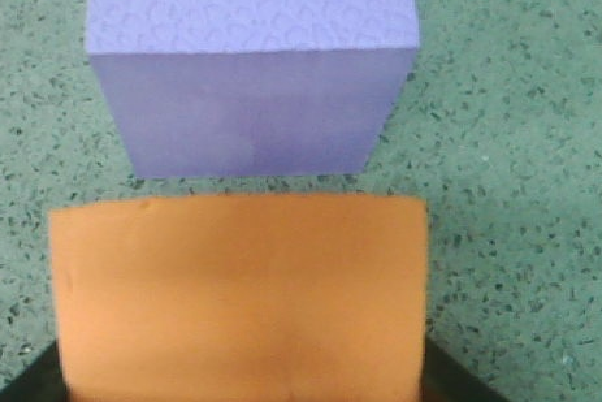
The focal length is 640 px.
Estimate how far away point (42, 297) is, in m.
0.16
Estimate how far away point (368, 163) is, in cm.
17.2
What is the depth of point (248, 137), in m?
0.15
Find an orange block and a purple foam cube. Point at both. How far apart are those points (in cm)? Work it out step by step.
Orange block: pixel (243, 332), depth: about 9.0 cm
Purple foam cube: pixel (248, 53), depth: about 11.5 cm
Difference across the image: about 4.6 cm
Depth difference = 11.5 - 9.0 = 2.5 cm
Total distance = sqrt(difference across the image^2 + depth difference^2) = sqrt(4.6^2 + 2.5^2) = 5.2 cm
